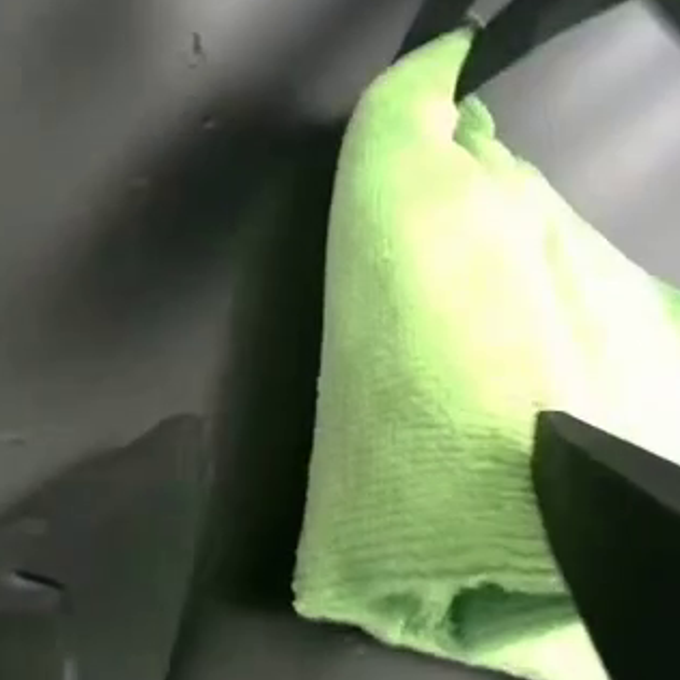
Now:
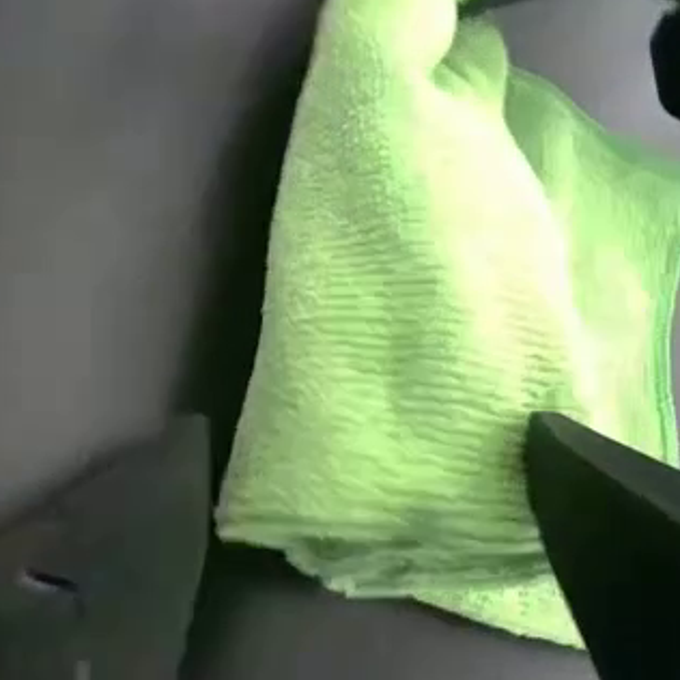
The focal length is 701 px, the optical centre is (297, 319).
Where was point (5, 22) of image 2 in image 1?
[32, 219]
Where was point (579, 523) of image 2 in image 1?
on the gripper
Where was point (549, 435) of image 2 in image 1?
on the gripper
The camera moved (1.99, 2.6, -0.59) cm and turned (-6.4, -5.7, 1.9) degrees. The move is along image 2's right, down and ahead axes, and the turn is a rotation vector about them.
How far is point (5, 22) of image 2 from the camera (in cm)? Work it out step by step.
In image 1: (32, 219)
Lens distortion: small
Without the rotation = (32, 219) rotated by (6.4, 5.7, -1.9) degrees = (100, 150)
Parallax in y = 150 - 22 = 128 px
Pixels from centre = 150 - 319 = -169 px
Depth = (focal length · move down - pixels from centre · move ahead) / parallax = (701 · 2.6 - (-169) · (-0.59)) / 128 = (1822.6 - 99.71) / 128 = 1722.89 / 128 = 13.5 cm
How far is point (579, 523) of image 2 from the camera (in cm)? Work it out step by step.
In image 1: it moves with the camera, so can't triangulate
Depth by eye ≈ 9.0 cm
